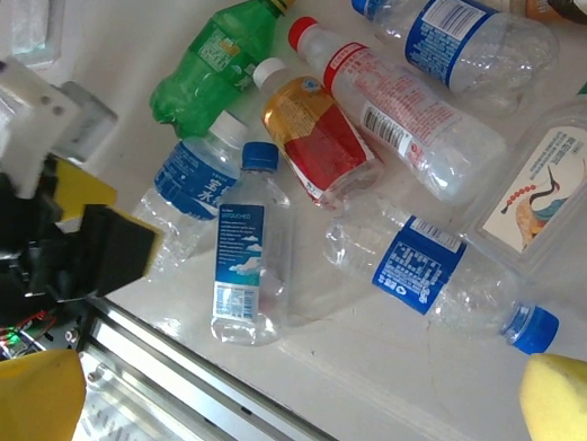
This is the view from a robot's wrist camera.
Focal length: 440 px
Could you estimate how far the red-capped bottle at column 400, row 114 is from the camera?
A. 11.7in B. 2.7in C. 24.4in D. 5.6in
A

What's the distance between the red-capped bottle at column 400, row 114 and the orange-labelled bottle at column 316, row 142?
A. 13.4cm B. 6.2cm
B

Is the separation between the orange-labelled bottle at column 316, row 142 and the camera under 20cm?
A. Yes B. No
B

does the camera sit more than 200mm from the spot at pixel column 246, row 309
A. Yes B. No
A

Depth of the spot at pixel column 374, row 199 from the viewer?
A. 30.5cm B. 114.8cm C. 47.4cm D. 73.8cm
A

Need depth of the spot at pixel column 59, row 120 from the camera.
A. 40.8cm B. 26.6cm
B

